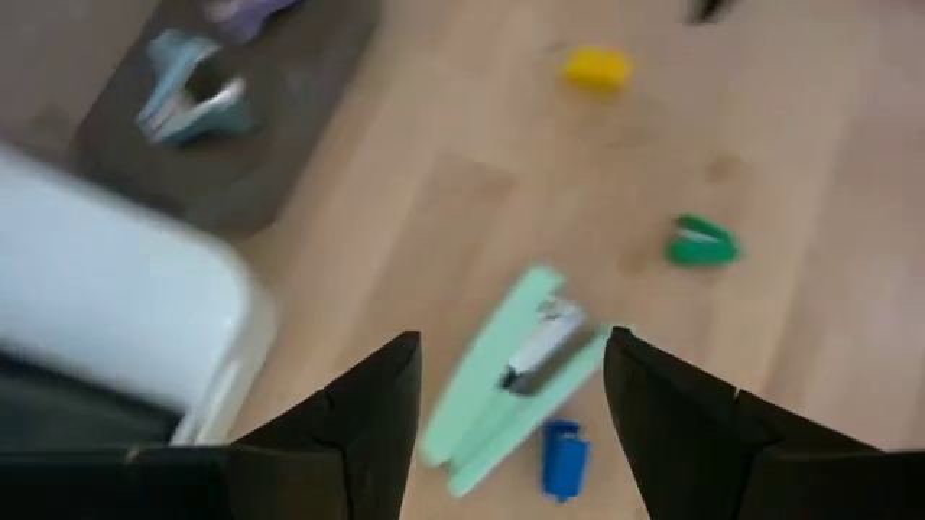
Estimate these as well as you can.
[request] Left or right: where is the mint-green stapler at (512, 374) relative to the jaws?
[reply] right
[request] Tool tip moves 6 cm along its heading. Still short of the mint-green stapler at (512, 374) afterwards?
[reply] yes
